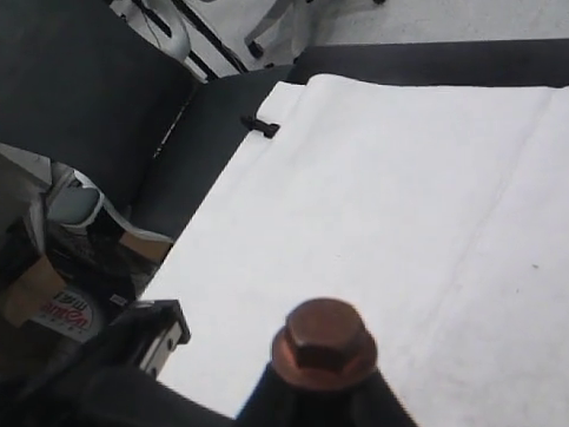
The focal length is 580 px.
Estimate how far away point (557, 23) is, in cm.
158.3
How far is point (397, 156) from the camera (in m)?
0.61
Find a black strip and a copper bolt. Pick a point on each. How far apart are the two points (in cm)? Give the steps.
Black strip: at (202, 27), depth ≈ 203.4 cm
Copper bolt: at (325, 348), depth ≈ 10.1 cm
Offset in the image plane ≈ 88.6 cm
Depth offset = 203.4 - 10.1 = 193.3 cm
Total distance = √(offset in the image plane² + depth offset²) = √(88.6² + 193.3²) = 212.6 cm
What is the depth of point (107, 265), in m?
2.07
